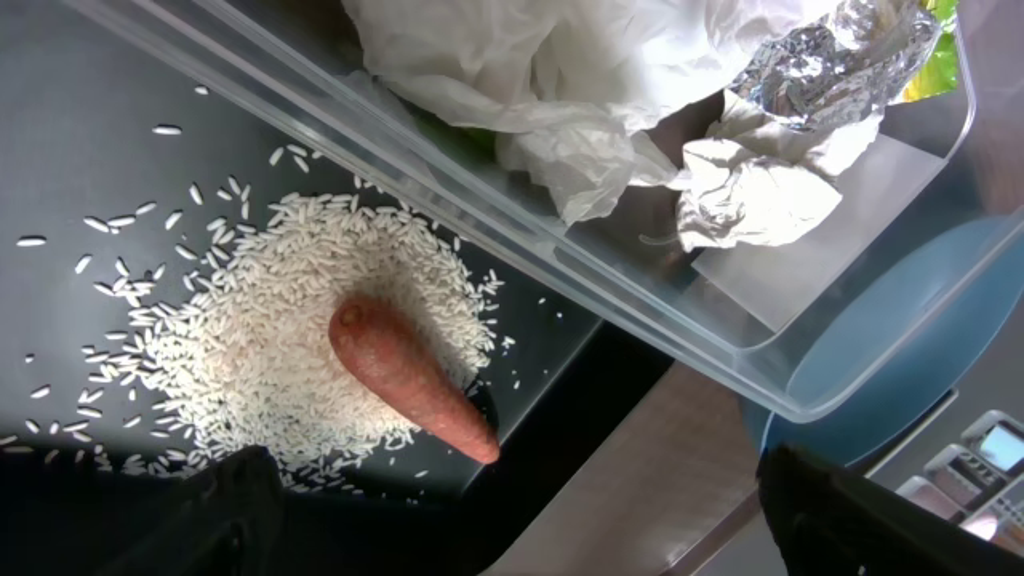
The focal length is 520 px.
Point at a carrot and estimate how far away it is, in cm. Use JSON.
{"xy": [381, 352], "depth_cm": 18.1}
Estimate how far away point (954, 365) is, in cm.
36.3
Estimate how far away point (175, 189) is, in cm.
15.7
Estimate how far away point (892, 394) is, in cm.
38.1
